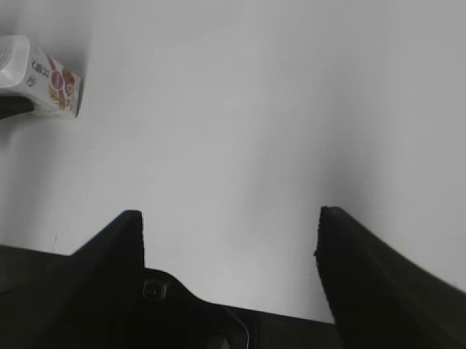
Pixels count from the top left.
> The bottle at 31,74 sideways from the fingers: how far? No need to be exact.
left: 19 centimeters
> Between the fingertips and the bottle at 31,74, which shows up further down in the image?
the fingertips
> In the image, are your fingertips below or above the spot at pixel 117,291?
above
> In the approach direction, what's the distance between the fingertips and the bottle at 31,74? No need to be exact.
26 centimeters
